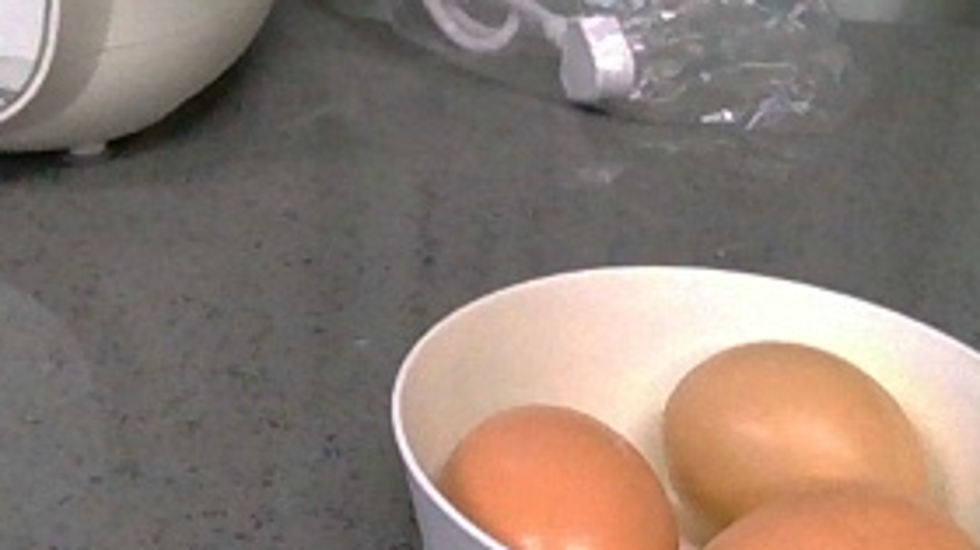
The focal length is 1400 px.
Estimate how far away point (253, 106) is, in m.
0.521
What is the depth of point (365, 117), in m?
0.515
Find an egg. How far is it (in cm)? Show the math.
Location: (547, 481)
Endpoints: (462, 439), (678, 547)
Apparent size = √((678 − 462)² + (547 − 439)²) = 241 px
Physical size ≈ 4.2 cm
Depth = focal length × physical size / apparent size = 1400 × 4.2 / 241 = 24.4 cm
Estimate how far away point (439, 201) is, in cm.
44.7
